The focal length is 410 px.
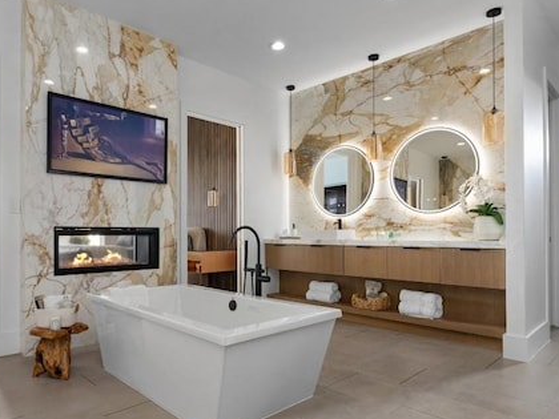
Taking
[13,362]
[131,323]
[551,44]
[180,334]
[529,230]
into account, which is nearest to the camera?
[180,334]

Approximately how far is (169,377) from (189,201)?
416 cm

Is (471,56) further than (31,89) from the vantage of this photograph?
Yes

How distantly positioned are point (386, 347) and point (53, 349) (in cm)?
266

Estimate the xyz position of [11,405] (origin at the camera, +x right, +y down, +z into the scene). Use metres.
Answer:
(-1.55, 1.13, 2.13)

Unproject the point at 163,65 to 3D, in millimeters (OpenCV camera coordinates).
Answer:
(-1216, -1479, 4180)

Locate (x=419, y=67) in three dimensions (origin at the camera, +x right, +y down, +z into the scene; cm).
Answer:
(151, -155, 473)

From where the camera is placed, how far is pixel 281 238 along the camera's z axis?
5.30 m

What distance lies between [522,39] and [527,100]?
0.47 meters

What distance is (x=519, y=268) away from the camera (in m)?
3.31

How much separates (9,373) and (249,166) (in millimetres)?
3588

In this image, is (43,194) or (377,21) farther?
(377,21)

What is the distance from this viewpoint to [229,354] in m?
1.78

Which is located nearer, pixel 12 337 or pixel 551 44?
pixel 12 337

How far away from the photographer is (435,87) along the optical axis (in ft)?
15.2

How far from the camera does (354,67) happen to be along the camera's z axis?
510 cm

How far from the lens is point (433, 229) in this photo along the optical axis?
15.0 feet

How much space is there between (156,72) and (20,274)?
2340 mm

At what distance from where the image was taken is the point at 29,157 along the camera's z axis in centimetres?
316

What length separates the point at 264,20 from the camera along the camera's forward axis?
12.9 feet

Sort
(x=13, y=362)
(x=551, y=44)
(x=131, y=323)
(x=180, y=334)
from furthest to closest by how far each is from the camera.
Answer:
1. (x=551, y=44)
2. (x=13, y=362)
3. (x=131, y=323)
4. (x=180, y=334)

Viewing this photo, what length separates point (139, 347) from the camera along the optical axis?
2.33 metres

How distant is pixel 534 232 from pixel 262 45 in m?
3.12
